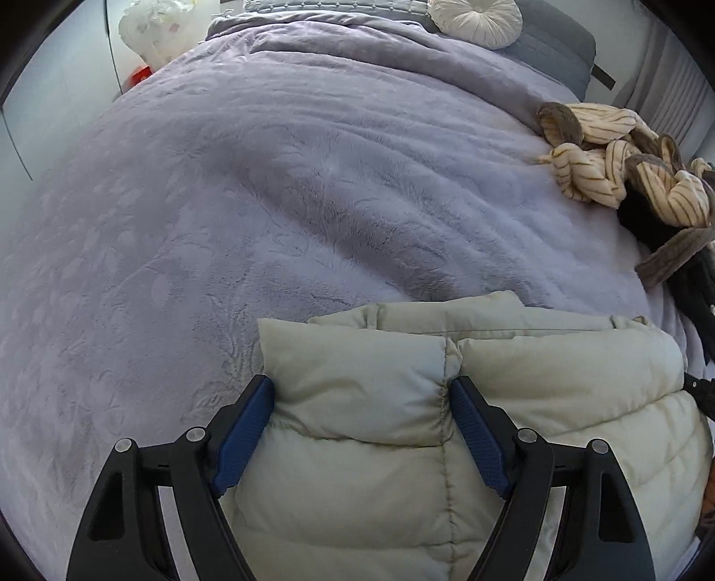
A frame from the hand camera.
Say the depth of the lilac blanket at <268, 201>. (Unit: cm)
18 centimetres or so.
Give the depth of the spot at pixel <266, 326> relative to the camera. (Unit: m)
0.12 metres from the camera.
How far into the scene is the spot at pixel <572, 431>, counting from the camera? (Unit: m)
0.09 metres.
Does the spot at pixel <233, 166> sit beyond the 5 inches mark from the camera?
Yes
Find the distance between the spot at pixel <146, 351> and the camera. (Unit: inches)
Roughly 5 inches.
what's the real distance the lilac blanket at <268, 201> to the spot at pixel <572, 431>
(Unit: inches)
Close to 9 inches.
